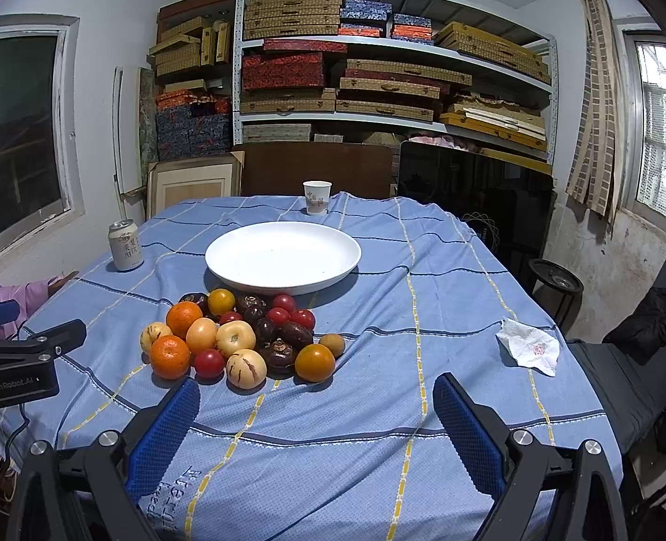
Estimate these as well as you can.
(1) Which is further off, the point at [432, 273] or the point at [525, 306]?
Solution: Of the point at [432, 273] and the point at [525, 306], the one farther from the camera is the point at [432, 273].
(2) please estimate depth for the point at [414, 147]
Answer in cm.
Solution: As far as I can tell, the point at [414, 147] is 136.4 centimetres from the camera.
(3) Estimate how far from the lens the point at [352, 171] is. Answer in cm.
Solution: The distance between the lens and the point at [352, 171] is 151.5 centimetres.
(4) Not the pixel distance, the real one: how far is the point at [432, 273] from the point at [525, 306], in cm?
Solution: In the real scene, the point at [432, 273] and the point at [525, 306] are separated by 17.3 centimetres, point to point.
